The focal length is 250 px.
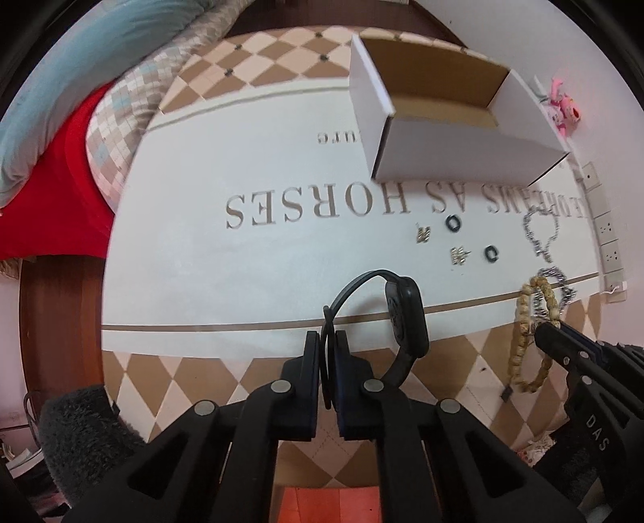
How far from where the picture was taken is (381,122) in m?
0.127

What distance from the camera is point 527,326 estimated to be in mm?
159

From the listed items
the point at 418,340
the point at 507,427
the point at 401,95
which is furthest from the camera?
the point at 401,95

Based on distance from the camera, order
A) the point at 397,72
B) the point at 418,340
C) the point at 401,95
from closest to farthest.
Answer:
the point at 418,340, the point at 397,72, the point at 401,95

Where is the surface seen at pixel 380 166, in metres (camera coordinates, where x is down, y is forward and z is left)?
(-0.078, 0.166, -0.042)

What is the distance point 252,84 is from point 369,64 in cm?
16.1

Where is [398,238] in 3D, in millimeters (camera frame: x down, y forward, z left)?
(-26, 175, -55)

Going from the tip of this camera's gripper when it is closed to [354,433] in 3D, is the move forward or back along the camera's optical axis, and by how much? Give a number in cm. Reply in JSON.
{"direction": "back", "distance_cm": 6.4}

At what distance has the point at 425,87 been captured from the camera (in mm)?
190

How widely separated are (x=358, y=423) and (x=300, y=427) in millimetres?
18

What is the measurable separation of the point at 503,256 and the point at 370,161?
0.139 m

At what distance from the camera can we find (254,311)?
168 mm

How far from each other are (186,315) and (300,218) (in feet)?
0.379

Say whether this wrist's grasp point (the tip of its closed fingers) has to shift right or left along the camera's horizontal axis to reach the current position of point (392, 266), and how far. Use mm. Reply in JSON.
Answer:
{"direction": "right", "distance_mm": 49}

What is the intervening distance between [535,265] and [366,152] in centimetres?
18.8

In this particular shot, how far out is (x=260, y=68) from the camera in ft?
0.722

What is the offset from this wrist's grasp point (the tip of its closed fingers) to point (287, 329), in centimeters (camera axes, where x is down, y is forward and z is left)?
(0.4, 3.5, 2.4)

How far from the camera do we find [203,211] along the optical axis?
184mm

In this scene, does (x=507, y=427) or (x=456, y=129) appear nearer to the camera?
(x=456, y=129)

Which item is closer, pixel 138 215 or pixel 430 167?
pixel 430 167

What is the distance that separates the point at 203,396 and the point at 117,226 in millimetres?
190

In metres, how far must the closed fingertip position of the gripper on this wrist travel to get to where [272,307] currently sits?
0.053

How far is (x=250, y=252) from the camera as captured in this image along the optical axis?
176 millimetres

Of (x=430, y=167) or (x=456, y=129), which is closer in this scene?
(x=456, y=129)

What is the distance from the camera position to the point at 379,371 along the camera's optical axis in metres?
0.158

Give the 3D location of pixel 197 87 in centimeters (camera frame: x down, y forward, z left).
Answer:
(-23.8, 21.9, 16.1)

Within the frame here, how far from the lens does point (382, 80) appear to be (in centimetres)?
18.6
